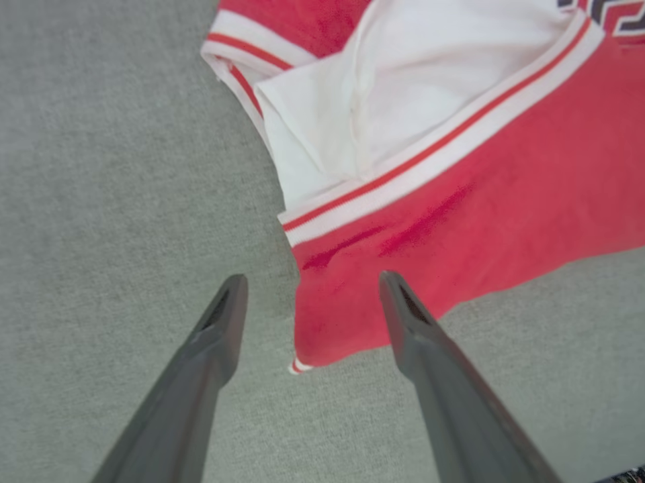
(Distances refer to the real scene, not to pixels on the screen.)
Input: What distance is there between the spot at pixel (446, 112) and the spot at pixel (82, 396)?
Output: around 24.9 cm
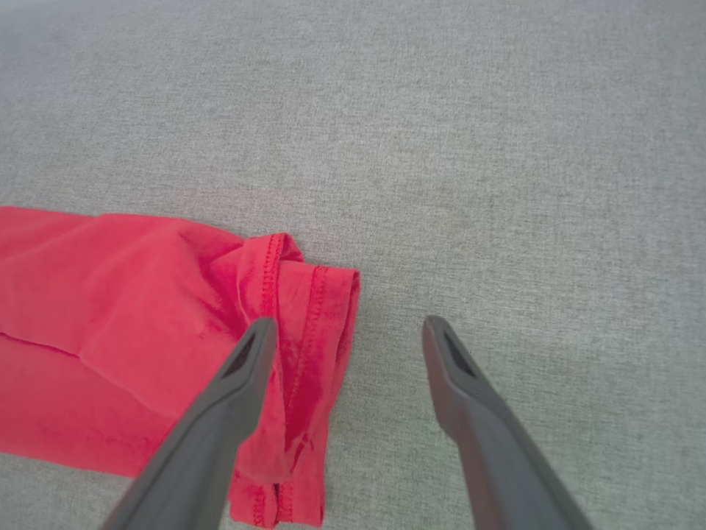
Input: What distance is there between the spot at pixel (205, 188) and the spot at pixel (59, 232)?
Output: around 8.2 cm
